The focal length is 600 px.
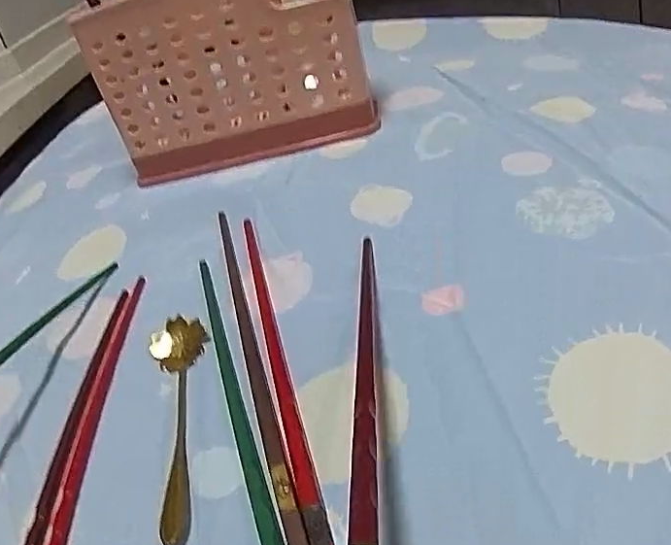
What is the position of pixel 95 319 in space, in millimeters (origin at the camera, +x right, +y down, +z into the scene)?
(-134, 21, 319)

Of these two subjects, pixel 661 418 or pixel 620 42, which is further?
pixel 620 42

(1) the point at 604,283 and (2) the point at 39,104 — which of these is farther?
(2) the point at 39,104

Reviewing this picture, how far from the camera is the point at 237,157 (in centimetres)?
42.5

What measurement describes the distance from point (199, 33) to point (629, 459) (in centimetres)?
34.8

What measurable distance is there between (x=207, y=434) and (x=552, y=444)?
13.3 cm

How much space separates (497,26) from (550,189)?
29.7 cm

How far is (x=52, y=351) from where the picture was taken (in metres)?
0.308

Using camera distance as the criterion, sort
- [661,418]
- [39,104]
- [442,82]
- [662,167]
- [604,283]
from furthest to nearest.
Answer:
[39,104], [442,82], [662,167], [604,283], [661,418]

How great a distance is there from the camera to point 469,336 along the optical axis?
239mm

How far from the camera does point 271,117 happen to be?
1.338 ft

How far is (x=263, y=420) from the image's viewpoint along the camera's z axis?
0.751ft

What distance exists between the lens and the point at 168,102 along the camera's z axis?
0.402 metres

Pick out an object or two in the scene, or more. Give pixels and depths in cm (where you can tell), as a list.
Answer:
- dark red chopstick [365,418]
- pink holder [223,60]: 38.1 cm

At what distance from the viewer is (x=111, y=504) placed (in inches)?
8.47

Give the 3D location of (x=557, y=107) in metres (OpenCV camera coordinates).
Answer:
(0.151, -0.123, 0.395)

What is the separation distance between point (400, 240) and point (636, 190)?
0.437 feet

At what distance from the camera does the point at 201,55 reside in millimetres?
378
